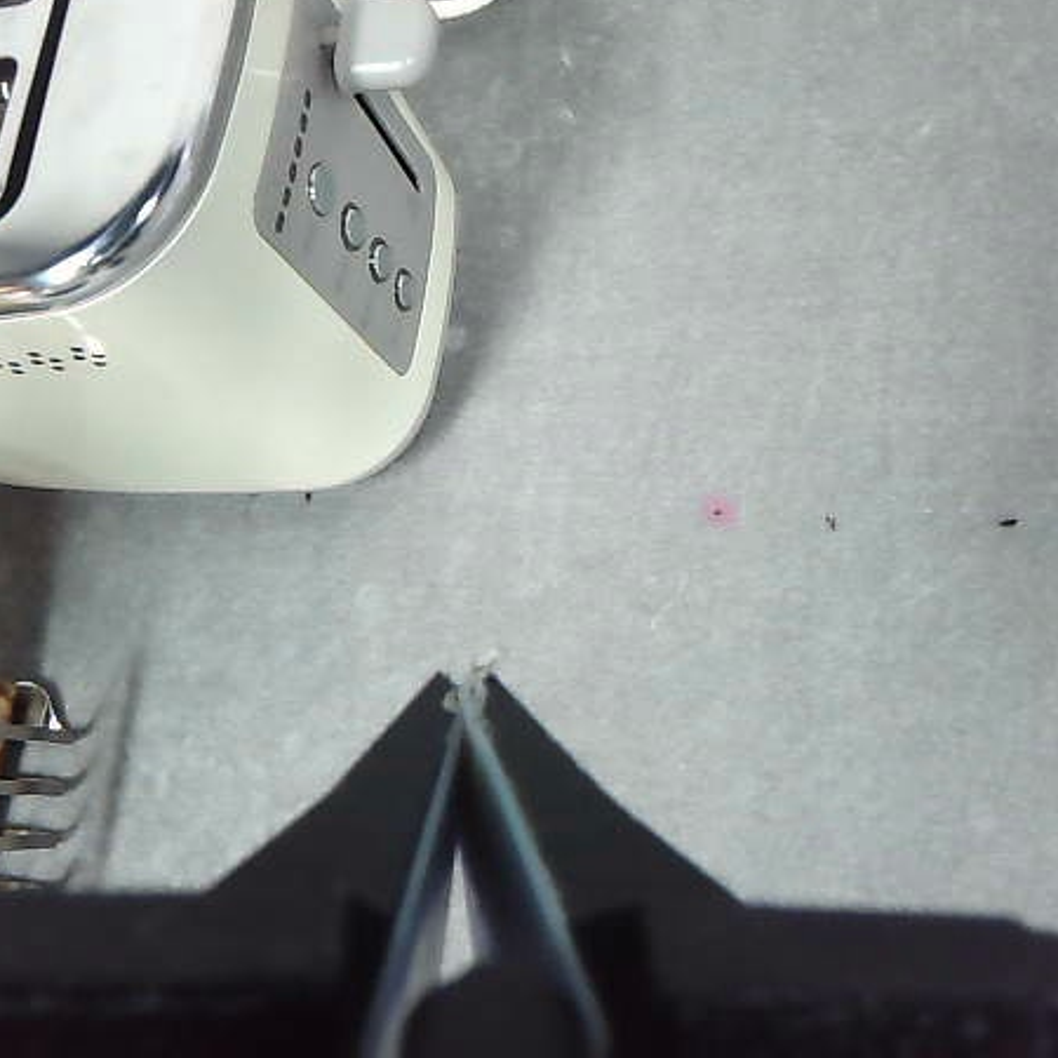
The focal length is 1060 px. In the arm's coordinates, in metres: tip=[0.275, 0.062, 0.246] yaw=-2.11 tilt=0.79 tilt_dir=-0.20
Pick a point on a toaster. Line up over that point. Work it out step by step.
Toaster: pixel (64, 222)
Going straight down, the gripper lands at: (701, 816)
Gap right in the picture ≈ -0.116 m
Gap up in the picture ≈ 0.122 m
Picture right, in the arm's axes = (cos(yaw), sin(yaw)) = (cos(-2.11), sin(-2.11)) = (-0.513, -0.858)
Picture up, in the arm's axes = (-sin(yaw), cos(yaw)) = (0.858, -0.513)
Move = gap right × picture right + gap up × picture up = -0.116 × (-0.513, -0.858) + 0.122 × (0.858, -0.513) = (0.164, 0.037) m
New position = tip + move = (0.275, 0.062) + (0.164, 0.037) = (0.439, 0.099) m
Distance to move = √(0.164² + 0.037²) = 0.168 m
Lined up before moving (within 0.02 m)? 0.168 ≥ 0.02, so no
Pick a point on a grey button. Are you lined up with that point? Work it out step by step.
Grey button: pixel (382, 264)
Going straight down, the gripper lands at: (701, 816)
Gap right in the picture ≈ -0.078 m
Gap up in the picture ≈ 0.162 m
Picture right, in the arm's axes = (cos(yaw), sin(yaw)) = (cos(-2.11), sin(-2.11)) = (-0.513, -0.858)
Picture up, in the arm's axes = (-sin(yaw), cos(yaw)) = (0.858, -0.513)
Move = gap right × picture right + gap up × picture up = -0.078 × (-0.513, -0.858) + 0.162 × (0.858, -0.513) = (0.179, -0.016) m
New position = tip + move = (0.275, 0.062) + (0.179, -0.016) = (0.454, 0.046) m
Distance to move = √(0.179² + (-0.016)²) = 0.180 m
Lined up (within 0.02 m)? 0.180 ≥ 0.02, so no
